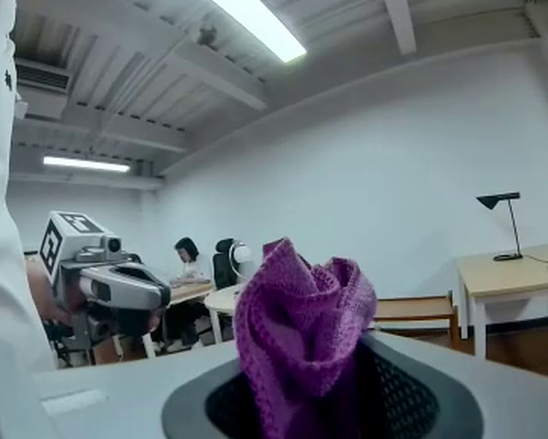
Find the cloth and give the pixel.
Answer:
(299, 362)

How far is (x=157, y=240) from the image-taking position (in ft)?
14.972

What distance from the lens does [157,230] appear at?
15.018ft

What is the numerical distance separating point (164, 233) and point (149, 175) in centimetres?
118.8

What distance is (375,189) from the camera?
1.872 metres

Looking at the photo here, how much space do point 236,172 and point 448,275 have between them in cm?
267.7

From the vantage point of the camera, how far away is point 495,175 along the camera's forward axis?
1215mm

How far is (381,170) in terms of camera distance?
1.833 m

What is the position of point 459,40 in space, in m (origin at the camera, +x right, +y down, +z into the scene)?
(1.463, -1.583, 1.235)

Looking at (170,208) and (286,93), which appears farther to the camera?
(170,208)

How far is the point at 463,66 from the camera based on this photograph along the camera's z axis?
1313mm

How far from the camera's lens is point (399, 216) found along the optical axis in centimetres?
173.1

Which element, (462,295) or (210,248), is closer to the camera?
(462,295)

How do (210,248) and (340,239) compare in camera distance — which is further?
(210,248)

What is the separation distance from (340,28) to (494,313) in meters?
2.798

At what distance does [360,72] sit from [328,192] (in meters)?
1.207

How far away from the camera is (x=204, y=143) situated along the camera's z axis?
331.4 cm

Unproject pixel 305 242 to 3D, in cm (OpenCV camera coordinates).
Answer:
(32.3, 23.6, 234.6)
